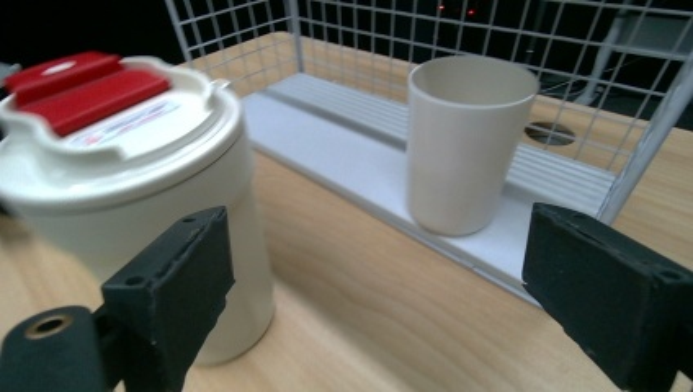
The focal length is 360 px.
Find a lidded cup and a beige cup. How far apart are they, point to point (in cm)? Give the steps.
Lidded cup: at (131, 188), depth ≈ 11.3 cm
Beige cup: at (468, 142), depth ≈ 20.0 cm
Gap in the image plane ≈ 14.0 cm
Depth gap = 20.0 - 11.3 = 8.7 cm
Total distance = sqrt(gap in the image plane^2 + depth gap^2) = sqrt(14.0^2 + 8.7^2) = 16.5 cm
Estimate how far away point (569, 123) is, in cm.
38.5
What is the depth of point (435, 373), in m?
0.20
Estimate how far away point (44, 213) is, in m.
0.11
